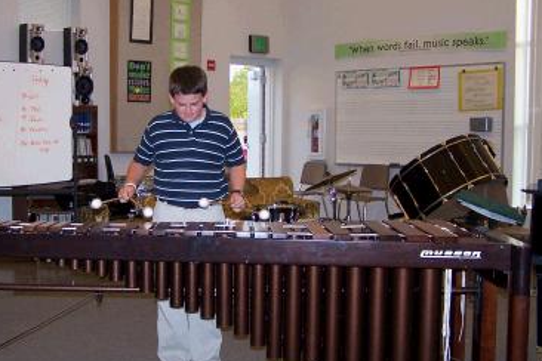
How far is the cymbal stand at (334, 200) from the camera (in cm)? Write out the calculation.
Edges: (332, 186), (337, 219)
Real size ~ 33.3 cm
Size in the image = sqrt((337 - 332)**2 + (219 - 186)**2) = 33 px
Focal length ~ 770 px
Distance from the camera = focal length * real size / size in the image = 770 * 33.3 / 33 = 777.0 cm
